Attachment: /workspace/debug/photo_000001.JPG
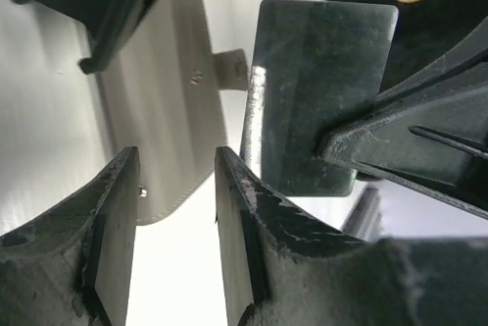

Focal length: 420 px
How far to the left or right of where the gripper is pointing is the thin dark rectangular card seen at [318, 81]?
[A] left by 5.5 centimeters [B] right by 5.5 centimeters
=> [B] right by 5.5 centimeters
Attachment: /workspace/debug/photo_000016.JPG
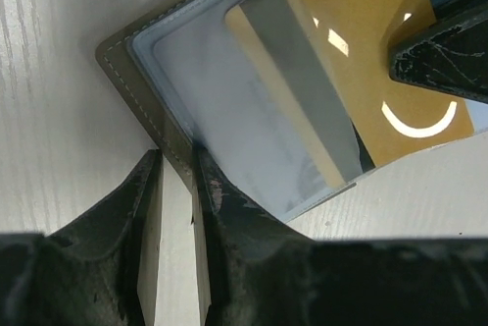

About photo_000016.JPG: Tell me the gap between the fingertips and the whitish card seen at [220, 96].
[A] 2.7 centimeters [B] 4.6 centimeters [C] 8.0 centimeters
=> [A] 2.7 centimeters
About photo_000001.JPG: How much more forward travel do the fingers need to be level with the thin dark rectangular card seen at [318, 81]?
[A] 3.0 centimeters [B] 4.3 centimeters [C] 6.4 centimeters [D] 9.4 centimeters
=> [A] 3.0 centimeters
